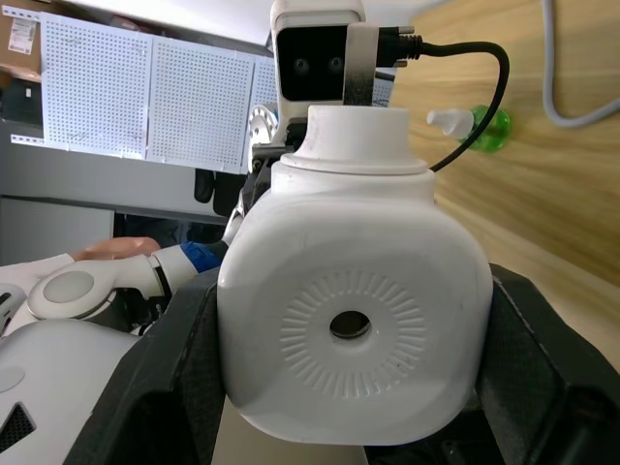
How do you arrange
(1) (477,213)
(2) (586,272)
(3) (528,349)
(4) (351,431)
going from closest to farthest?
1. (3) (528,349)
2. (4) (351,431)
3. (2) (586,272)
4. (1) (477,213)

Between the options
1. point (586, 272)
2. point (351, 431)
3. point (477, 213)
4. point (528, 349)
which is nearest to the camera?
point (528, 349)

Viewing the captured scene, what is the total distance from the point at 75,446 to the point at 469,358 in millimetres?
73

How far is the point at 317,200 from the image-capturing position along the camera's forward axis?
0.074m

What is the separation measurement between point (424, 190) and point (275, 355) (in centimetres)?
4.7

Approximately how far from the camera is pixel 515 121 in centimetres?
37.7

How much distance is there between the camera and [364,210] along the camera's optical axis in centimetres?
7.2

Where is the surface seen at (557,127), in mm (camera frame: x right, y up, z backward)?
(219, 93, -328)

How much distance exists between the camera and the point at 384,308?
7.8 cm

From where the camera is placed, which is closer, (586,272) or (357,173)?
(357,173)

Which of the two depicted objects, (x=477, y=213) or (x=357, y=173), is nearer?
(x=357, y=173)

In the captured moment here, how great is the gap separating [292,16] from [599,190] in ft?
0.869

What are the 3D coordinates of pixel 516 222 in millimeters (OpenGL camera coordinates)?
(201, 10, -364)

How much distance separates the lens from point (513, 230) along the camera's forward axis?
0.366 metres

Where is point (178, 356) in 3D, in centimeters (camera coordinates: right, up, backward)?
(-2.2, -2.0, -6.2)

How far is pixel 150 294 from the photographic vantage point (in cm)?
32.1

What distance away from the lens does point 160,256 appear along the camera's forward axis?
34.1 centimetres

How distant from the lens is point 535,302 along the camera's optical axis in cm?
7.1

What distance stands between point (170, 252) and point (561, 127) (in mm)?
367

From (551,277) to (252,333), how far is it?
320mm

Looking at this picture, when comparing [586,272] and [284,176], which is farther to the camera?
[586,272]

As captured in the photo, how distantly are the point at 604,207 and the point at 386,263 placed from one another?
29.4 cm

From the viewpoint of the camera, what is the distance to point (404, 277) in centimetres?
7.4
